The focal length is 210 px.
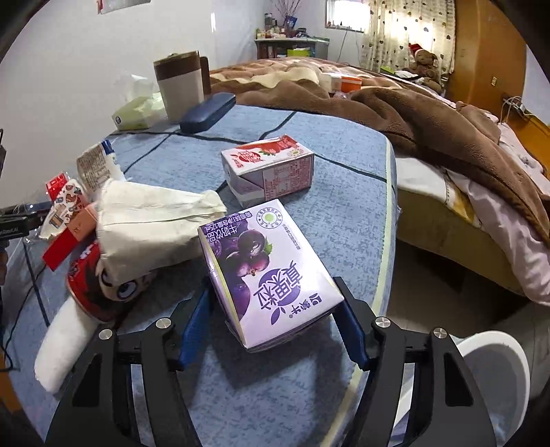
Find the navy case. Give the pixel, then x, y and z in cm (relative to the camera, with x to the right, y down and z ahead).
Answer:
(208, 112), at (-9.8, -18.7, 29.5)

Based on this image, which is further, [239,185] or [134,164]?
[134,164]

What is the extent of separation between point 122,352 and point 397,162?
55.4 cm

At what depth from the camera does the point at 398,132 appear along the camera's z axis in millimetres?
413

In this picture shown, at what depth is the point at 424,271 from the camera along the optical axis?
628 mm

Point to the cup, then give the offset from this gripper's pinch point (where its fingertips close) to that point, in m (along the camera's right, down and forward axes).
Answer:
(180, 86), offset (-0.152, -0.278, 0.149)

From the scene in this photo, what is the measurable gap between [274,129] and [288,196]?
0.473 feet

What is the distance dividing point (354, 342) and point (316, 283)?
3.2 cm

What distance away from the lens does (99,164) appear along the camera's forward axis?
0.535ft

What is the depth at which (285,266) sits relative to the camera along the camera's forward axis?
9.8 centimetres

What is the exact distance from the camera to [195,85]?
0.964ft

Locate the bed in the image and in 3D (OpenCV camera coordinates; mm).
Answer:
(413, 113), at (367, -293, 391)

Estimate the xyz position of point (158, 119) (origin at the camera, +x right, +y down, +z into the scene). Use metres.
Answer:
(-0.226, -0.224, 0.349)

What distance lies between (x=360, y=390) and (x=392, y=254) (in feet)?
0.346

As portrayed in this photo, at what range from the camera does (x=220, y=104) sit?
31.6cm

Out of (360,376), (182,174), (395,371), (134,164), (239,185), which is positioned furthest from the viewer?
(134,164)

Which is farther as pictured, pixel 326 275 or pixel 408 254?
pixel 408 254

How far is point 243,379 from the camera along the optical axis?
9.7 centimetres

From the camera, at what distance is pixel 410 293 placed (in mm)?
587

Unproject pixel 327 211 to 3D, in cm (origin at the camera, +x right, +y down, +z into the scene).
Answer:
(4.9, -1.5, 17.6)
